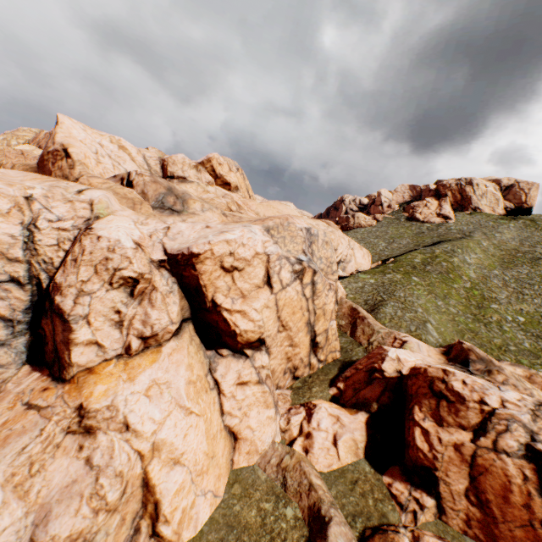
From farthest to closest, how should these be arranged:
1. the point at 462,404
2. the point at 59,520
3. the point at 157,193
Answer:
the point at 157,193
the point at 462,404
the point at 59,520

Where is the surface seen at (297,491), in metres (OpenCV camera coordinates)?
(1.61, 13.28, 16.31)

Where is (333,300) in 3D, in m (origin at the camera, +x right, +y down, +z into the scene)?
(6.77, 3.18, 29.47)

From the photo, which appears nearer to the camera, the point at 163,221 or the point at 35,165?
the point at 163,221

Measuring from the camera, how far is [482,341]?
112ft

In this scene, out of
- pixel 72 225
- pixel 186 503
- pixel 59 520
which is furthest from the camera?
pixel 72 225

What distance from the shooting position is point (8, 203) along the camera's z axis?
19.7 meters

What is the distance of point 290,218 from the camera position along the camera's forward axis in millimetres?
29078

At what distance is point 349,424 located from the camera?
20625 mm

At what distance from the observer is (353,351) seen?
30719mm

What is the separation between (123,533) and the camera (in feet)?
42.4

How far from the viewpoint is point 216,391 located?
20109mm

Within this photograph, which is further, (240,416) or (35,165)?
(35,165)

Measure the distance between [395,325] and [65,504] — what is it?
3348 cm

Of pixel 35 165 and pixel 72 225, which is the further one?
pixel 35 165

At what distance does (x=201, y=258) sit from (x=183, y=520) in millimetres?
14774

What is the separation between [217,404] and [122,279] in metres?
10.9

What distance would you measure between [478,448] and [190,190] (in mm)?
34350

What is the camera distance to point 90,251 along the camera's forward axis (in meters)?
18.8

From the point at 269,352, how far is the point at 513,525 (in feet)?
53.7

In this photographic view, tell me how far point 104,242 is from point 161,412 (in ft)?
39.4

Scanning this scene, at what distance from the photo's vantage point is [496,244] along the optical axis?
62500mm

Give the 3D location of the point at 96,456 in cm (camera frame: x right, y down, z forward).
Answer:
(-854, 908, 1323)
